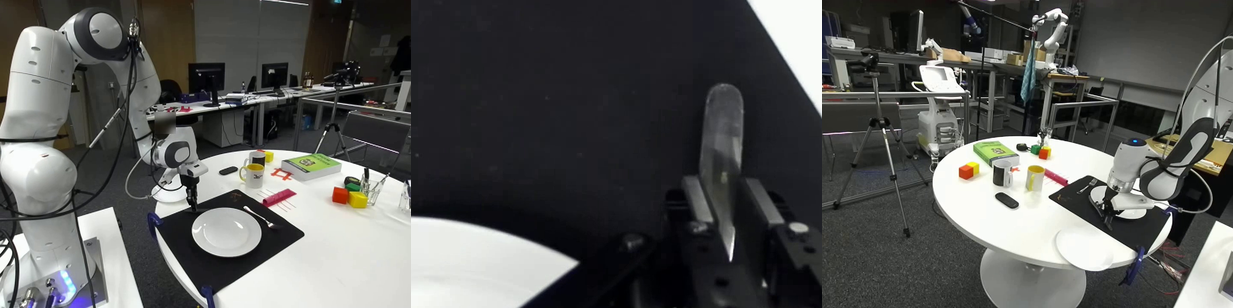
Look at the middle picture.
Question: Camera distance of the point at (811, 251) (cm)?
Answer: The point at (811, 251) sits about 11.6 cm away.

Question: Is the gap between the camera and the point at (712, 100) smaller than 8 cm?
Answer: No.

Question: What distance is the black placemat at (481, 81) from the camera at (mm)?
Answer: Looks like 169 mm.

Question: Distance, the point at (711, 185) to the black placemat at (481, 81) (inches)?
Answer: 3.7 in

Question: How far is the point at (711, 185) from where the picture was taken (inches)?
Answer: It's roughly 6.5 in from the lens.

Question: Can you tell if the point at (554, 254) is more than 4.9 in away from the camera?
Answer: Yes.

